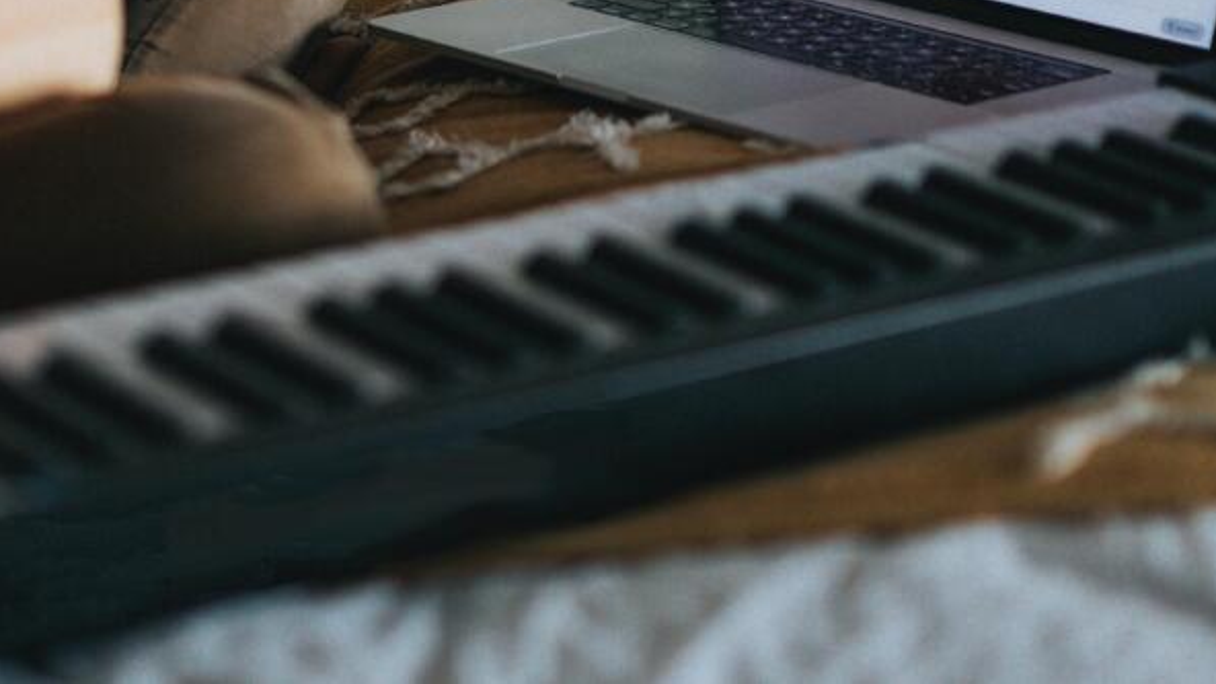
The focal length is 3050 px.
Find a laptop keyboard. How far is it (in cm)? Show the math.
Position in the image: (841, 38)
Opposite edges: (574, 3), (1099, 72)
Apparent size = √((1099 - 574)² + (72 - 3)²) = 530 px
Actual size ≈ 27.6 cm
Distance = focal length · actual size / apparent size = 3050 · 27.6 / 530 = 158.8 cm
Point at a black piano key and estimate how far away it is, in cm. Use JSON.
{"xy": [1143, 179], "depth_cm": 111.3}
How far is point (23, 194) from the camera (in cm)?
121.0
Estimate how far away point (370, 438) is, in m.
0.918
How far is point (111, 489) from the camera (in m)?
0.884
